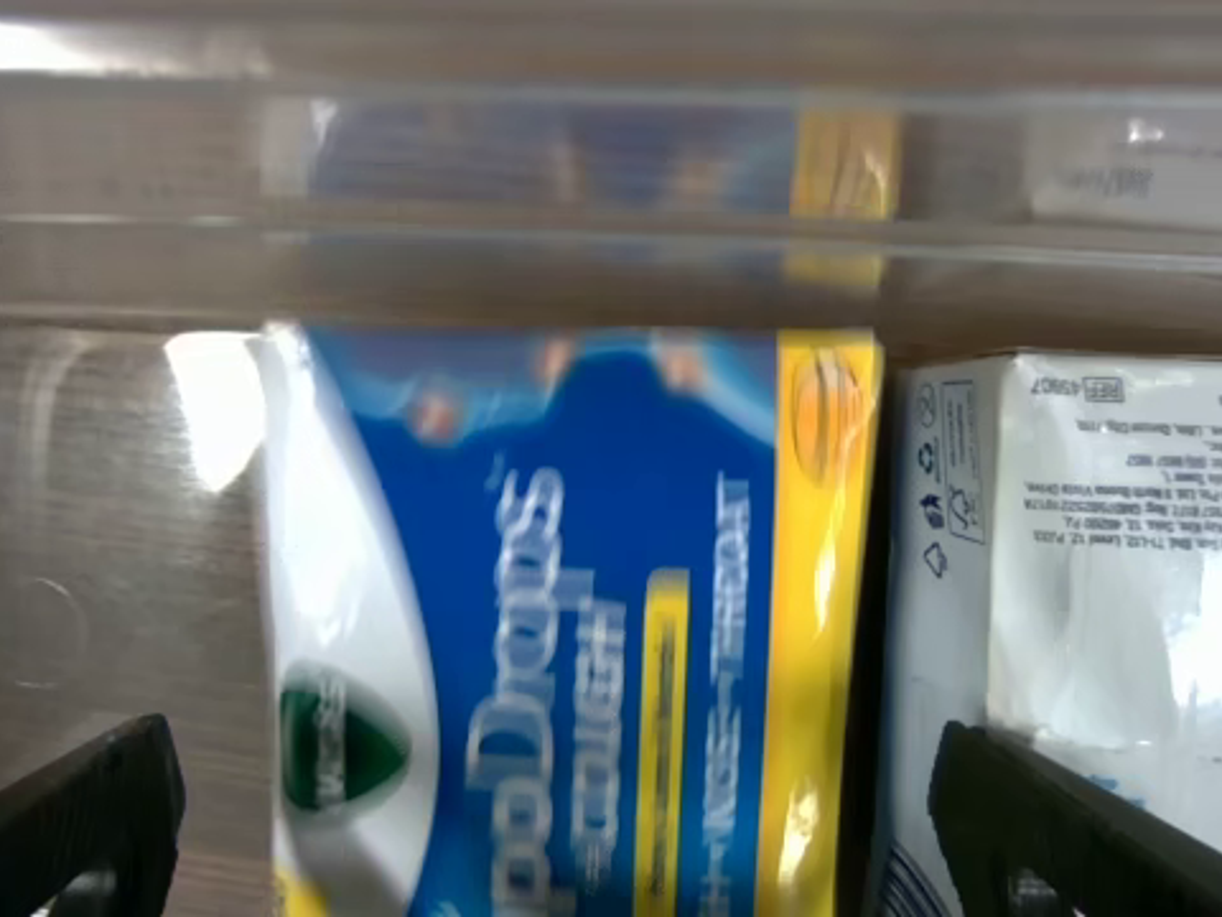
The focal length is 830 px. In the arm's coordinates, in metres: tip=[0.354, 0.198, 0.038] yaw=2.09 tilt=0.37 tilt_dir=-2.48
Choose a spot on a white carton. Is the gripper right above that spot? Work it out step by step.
White carton: at (1149, 561)
Going straight down, the gripper lands at: (593, 639)
Error right in the image ≈ 0.067 m
Error up in the image ≈ 0.023 m
Image right, in the arm's axes = (cos(yaw), sin(yaw)) = (cos(2.09), sin(2.09)) = (-0.496, 0.868)
Image up, in the arm's axes = (-sin(yaw), cos(yaw)) = (-0.868, -0.496)
Move = error right × image right + error up × image up = 0.067 × (-0.496, 0.868) + 0.023 × (-0.868, -0.496) = (-0.053, 0.047) m
New position = tip + move = (0.354, 0.198) + (-0.053, 0.047) = (0.301, 0.245) m
Length of the move = √((-0.053)² + 0.047²) = 0.071 m
Lined up (within 0.02 m)? 0.071 ≥ 0.02, so no
